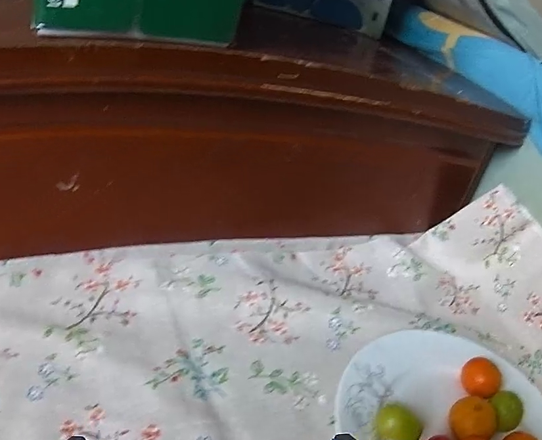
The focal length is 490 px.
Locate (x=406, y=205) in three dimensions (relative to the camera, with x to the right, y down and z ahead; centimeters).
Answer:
(12.5, -1.6, 44.6)

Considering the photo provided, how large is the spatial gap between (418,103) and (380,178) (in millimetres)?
79

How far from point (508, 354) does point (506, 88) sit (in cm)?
26.2

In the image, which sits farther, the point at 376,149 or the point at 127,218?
the point at 376,149

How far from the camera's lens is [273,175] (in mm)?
366

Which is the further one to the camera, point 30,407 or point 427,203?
point 427,203

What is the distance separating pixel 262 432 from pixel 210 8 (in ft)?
0.805

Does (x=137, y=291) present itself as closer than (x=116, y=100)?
No

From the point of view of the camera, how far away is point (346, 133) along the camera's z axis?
36.6cm

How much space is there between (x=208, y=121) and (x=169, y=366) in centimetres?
15.8

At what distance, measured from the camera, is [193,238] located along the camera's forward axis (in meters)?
0.372

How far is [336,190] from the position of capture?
400 mm

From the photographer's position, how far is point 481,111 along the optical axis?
1.277ft

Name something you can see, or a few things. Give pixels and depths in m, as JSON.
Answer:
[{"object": "brown wooden cabinet", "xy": [225, 162], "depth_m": 0.341}]

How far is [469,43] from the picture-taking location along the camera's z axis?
1.624 feet

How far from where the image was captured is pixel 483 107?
1.270ft

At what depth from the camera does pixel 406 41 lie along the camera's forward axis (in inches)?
22.44

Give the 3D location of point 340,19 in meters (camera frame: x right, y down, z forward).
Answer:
(0.083, -0.234, 0.532)
